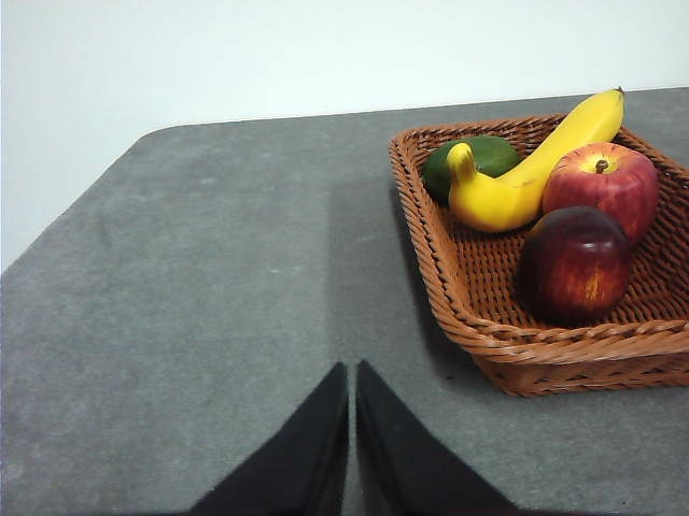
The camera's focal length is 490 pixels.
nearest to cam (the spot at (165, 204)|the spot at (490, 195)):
spot at (490, 195)
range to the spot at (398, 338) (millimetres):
302
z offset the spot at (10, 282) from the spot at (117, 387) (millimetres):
99
